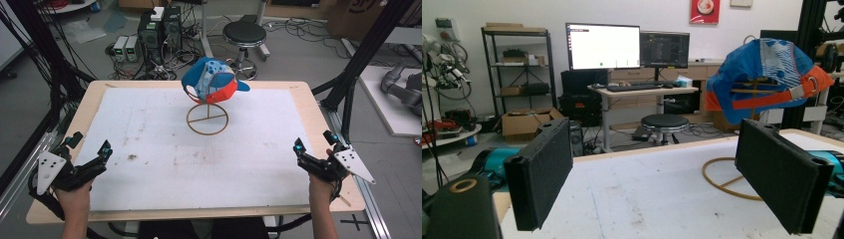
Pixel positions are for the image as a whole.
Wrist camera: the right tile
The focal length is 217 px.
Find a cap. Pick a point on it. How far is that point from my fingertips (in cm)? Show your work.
Where the fingertips would meet: pixel (651, 133), depth ≈ 11.4 cm
Cap: pixel (759, 75), depth ≈ 32.6 cm
Ahead = object depth − fingertip depth = 32.6 − 11.4 = 21.2 cm
Right of the fingertips ≈ 18.2 cm
Down from the fingertips ≈ -7.4 cm
Straight-line distance = √(ahead² + right² + down²) = √(21.2² + 18.2² + (-7.4)²) = 28.9 cm
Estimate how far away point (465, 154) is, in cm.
211.4
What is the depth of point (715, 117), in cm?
283.6
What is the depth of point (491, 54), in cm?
275.7
